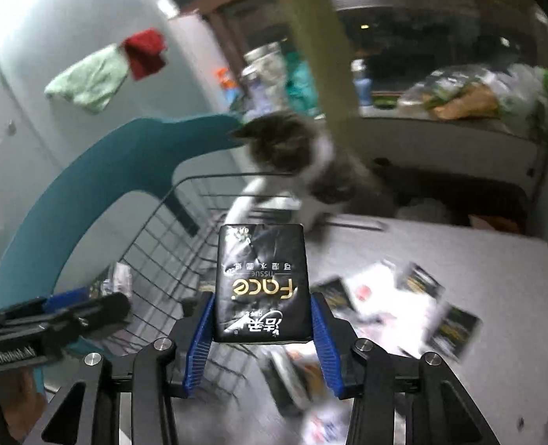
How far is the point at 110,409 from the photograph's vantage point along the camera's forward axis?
47mm

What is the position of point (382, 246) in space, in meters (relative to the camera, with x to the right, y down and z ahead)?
(0.144, 0.030, 0.297)

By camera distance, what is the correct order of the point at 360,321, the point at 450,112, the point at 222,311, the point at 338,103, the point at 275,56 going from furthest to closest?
1. the point at 275,56
2. the point at 450,112
3. the point at 338,103
4. the point at 360,321
5. the point at 222,311

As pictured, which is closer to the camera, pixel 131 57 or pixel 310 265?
pixel 310 265

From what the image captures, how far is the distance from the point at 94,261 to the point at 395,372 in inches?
31.04

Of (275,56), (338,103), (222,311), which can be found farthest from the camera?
(275,56)

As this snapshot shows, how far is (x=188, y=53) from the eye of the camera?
73.6 cm

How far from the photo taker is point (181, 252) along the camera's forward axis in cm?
41.7

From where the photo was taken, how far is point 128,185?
370 millimetres

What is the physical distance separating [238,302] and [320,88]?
0.379m

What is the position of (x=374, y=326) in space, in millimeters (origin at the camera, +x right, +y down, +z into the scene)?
(106, 107, 221)

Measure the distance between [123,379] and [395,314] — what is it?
0.781 feet

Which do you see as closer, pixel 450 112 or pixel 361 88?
pixel 450 112

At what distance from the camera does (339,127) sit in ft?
1.639

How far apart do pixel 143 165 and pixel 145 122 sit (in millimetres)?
75

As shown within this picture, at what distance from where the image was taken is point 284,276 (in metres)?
0.120

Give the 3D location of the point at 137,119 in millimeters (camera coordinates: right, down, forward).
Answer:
(-228, -178, 335)

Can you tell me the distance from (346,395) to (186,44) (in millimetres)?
1068

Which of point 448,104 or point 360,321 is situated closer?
point 360,321

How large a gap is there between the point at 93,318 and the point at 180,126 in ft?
1.040

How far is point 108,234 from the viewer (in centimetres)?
62.2

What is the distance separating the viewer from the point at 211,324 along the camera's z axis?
10.3cm

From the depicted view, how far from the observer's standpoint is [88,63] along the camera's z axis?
375 mm
